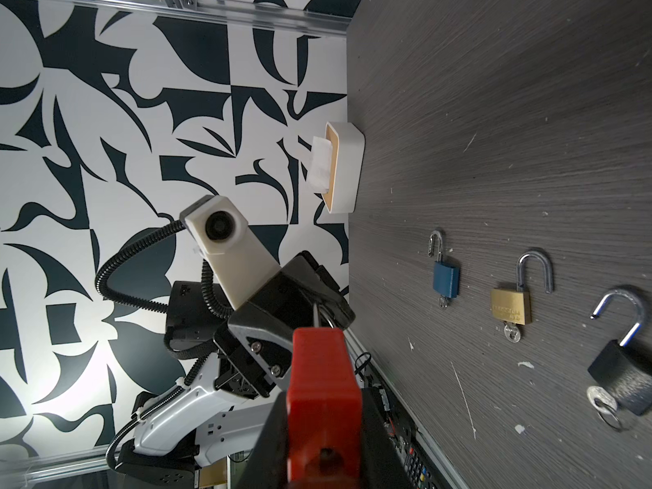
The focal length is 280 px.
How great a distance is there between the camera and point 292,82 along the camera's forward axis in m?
0.727

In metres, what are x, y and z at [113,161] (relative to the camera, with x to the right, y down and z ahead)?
(-0.501, -0.183, 0.647)

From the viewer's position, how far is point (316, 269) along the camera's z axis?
0.249 m

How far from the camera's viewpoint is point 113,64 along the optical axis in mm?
629

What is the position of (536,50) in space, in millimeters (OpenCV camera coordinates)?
(174, -150, 232)

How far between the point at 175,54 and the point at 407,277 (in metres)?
0.712

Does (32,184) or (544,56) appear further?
(32,184)

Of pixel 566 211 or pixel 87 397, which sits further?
pixel 87 397

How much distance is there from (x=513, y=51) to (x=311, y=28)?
611 millimetres

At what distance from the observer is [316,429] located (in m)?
0.072

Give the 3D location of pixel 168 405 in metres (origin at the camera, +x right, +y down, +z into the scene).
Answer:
(-0.211, 0.202, 0.366)

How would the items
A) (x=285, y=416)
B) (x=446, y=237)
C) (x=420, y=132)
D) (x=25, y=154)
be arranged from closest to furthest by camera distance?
(x=285, y=416) → (x=446, y=237) → (x=420, y=132) → (x=25, y=154)

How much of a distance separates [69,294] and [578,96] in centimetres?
93.8

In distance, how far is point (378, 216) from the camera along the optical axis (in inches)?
21.41

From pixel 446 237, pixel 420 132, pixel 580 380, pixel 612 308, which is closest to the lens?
pixel 612 308

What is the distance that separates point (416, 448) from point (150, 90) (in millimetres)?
828

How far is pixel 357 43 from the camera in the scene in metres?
0.612

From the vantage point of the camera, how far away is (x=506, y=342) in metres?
0.269

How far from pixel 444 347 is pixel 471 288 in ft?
0.309

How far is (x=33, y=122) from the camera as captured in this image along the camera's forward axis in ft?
1.980

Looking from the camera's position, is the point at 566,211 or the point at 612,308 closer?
the point at 612,308

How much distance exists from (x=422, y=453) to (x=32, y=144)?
2.954ft

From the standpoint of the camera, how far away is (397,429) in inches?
2.77
